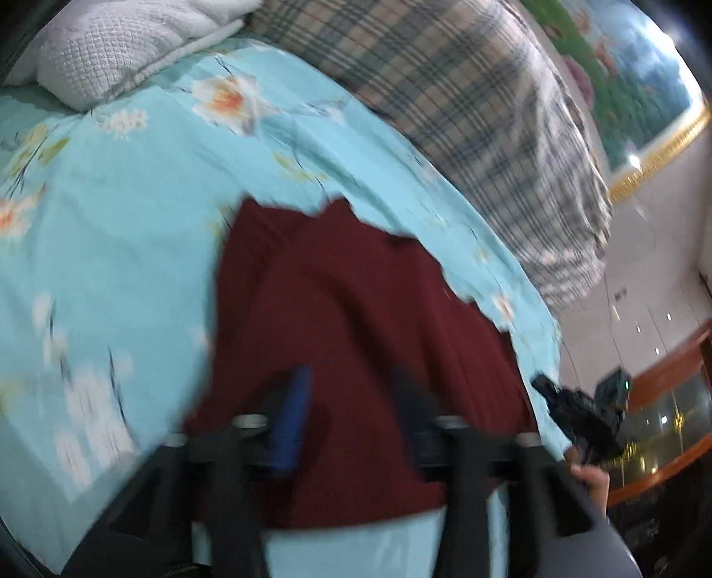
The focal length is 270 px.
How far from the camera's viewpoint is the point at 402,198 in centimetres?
35.9

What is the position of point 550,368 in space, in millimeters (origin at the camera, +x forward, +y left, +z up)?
(622, -577, -201)

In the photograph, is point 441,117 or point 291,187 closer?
point 291,187

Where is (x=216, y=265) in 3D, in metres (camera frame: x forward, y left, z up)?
(0.151, 0.081, 0.020)

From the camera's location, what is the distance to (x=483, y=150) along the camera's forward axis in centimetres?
40.4

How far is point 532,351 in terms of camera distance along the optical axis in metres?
0.548

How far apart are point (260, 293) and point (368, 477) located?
0.420 feet

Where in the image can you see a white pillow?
[111,48]

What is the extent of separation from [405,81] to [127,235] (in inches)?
16.70

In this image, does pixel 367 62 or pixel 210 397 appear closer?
pixel 210 397

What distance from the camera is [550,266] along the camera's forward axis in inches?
25.75

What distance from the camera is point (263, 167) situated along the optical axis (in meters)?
0.214

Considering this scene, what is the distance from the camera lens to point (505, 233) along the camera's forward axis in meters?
0.566

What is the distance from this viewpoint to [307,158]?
0.258 meters

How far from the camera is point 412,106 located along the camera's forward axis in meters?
0.358

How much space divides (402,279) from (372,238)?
0.046 m

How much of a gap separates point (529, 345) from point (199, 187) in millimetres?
677

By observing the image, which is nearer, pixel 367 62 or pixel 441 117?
pixel 367 62
